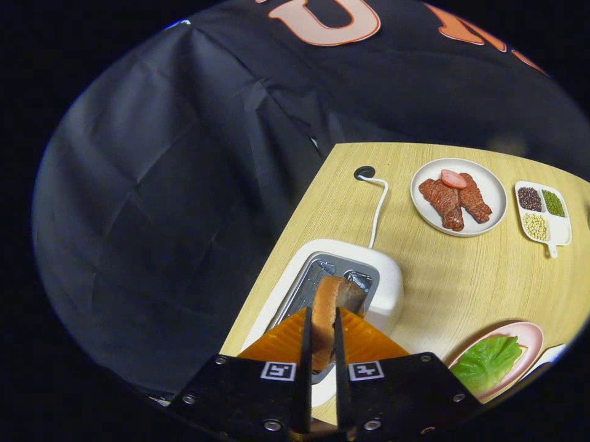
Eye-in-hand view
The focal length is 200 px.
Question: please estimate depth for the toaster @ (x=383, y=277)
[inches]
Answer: 6.4

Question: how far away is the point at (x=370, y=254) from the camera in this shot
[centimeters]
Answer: 18.3

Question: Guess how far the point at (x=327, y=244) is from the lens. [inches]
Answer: 8.7

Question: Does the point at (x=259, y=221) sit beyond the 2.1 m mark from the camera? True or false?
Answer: false

